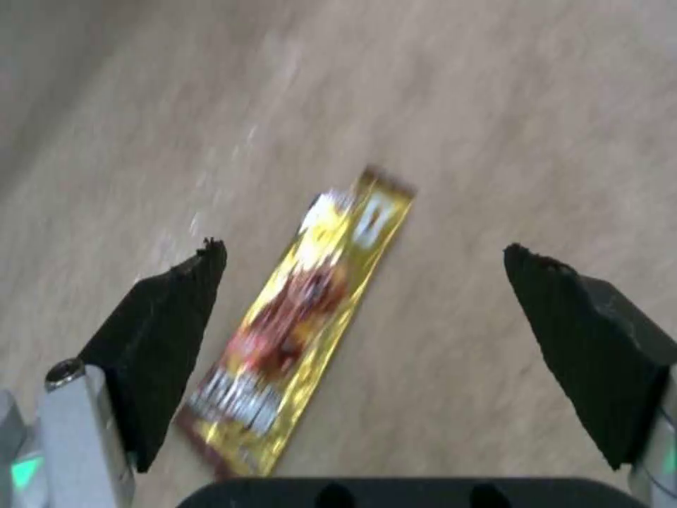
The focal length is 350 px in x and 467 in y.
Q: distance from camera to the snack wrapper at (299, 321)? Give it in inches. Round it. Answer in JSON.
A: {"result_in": 10}
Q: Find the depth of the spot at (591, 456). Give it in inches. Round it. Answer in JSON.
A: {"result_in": 10}
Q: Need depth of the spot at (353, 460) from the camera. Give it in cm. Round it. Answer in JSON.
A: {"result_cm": 24}
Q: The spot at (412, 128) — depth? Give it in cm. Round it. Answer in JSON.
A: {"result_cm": 32}
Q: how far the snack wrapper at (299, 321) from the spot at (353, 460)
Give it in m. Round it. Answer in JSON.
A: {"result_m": 0.09}
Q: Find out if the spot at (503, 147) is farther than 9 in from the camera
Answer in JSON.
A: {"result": true}
